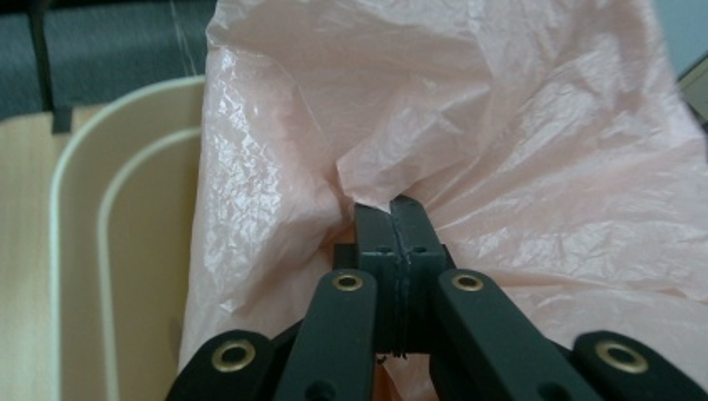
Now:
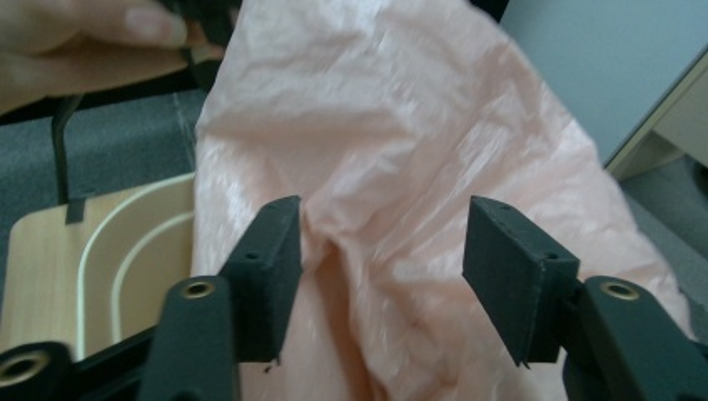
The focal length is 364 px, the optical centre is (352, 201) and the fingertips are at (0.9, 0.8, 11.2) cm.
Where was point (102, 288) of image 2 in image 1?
[87, 210]
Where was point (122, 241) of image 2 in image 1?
[112, 151]
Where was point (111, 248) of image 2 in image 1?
[96, 162]
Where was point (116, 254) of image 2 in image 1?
[104, 171]
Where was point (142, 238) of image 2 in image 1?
[137, 154]
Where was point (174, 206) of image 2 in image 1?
[176, 119]
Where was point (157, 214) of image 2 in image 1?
[156, 125]
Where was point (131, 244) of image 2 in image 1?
[122, 161]
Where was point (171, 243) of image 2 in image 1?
[173, 163]
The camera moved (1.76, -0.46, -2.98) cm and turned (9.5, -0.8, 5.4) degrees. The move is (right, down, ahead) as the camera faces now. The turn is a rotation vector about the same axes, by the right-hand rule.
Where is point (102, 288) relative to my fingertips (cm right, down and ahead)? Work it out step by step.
In image 1: (87, 210)
Lens distortion: small
With the camera's turn undone = (87, 210) rotated by (-9.5, 0.8, -5.4) degrees = (93, 296)
Shift in x = 93 - 102 = -9 px, too small to triangulate
Estimated depth ≈ 13.6 cm
Right of the camera = (x - centre x) * depth / focal length = (102 - 352) * 13.6 / 364 = -9.3 cm
Down from the camera = (y - centre y) * depth / focal length = (288 - 201) * 13.6 / 364 = 3.3 cm
From the fingertips = (right, down, depth) - fingertips = (-9.3, 3.3, 13.6) - (0.9, 0.8, 11.2) = (-10.2, 2.5, 2.4) cm
Between the fingers? no
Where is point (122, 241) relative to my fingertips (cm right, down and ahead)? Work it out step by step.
In image 1: (112, 151)
Lens distortion: small
With the camera's turn undone = (112, 151) rotated by (-9.5, 0.8, -5.4) degrees = (119, 234)
Shift in y = 234 - 241 = -7 px, too small to triangulate
Estimated depth ≈ 14.8 cm
Right of the camera = (x - centre x) * depth / focal length = (122 - 352) * 14.8 / 364 = -9.4 cm
Down from the camera = (y - centre y) * depth / focal length = (241 - 201) * 14.8 / 364 = 1.6 cm
From the fingertips = (right, down, depth) - fingertips = (-9.4, 1.6, 14.8) - (0.9, 0.8, 11.2) = (-10.3, 0.8, 3.6) cm
Between the fingers? no
